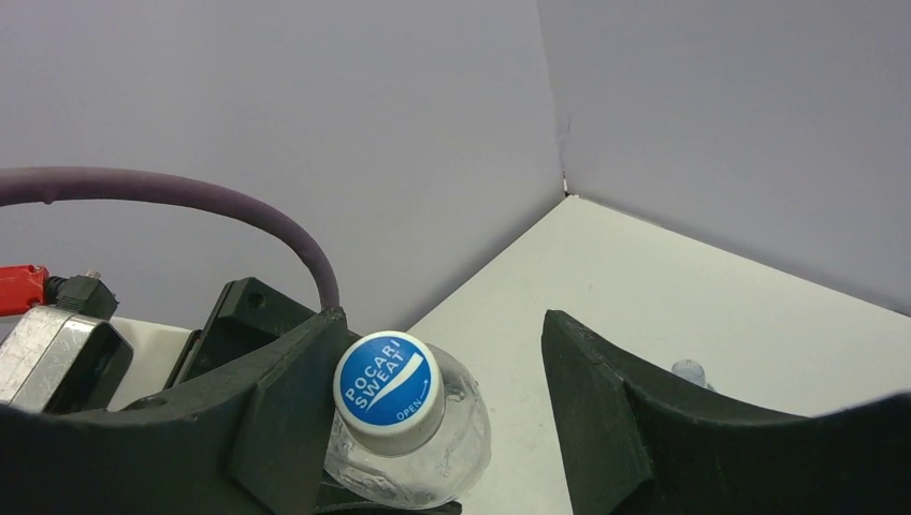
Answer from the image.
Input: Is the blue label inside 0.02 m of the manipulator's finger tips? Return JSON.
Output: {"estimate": false}
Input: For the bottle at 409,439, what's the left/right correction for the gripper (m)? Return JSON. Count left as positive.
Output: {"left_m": 0.008}
